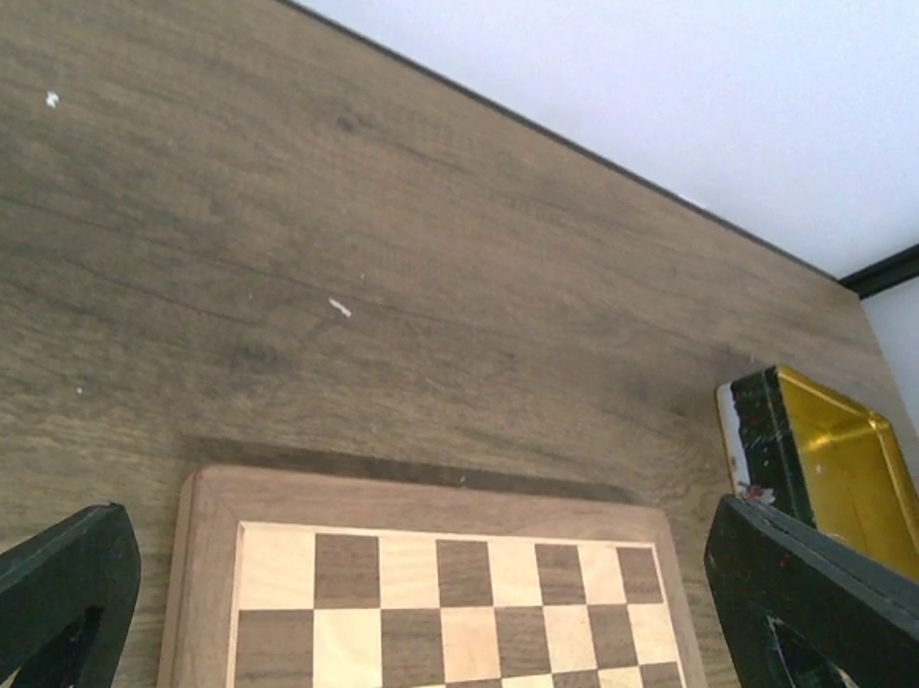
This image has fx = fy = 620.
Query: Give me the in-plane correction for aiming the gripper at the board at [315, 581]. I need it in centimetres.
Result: left by 4 centimeters / down by 14 centimeters
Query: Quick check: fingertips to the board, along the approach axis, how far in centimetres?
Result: 11 centimeters
